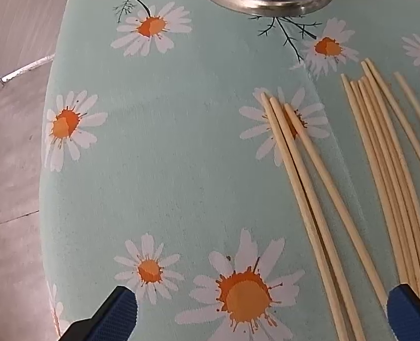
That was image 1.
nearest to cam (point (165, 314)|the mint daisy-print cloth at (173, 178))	point (165, 314)
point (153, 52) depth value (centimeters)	21.2
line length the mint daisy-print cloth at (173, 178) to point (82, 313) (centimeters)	9.5
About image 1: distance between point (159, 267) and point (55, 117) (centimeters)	13.1
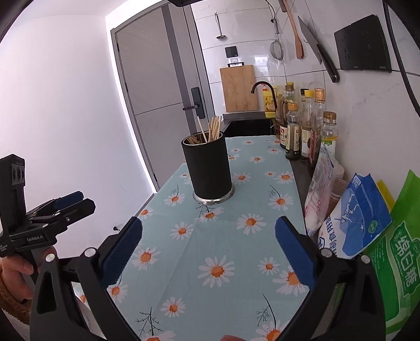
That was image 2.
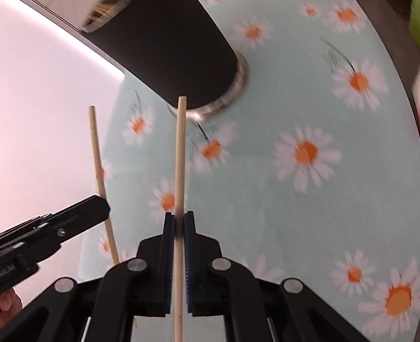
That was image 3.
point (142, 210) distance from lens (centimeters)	27.2
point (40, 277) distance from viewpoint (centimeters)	103.8
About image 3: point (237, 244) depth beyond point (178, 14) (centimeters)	4.6
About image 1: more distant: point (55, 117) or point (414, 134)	point (55, 117)
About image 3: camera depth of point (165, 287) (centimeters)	6.9
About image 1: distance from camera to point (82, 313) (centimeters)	15.4
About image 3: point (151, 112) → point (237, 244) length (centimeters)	21.9
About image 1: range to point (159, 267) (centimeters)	16.0
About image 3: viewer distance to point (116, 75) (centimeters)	161.6
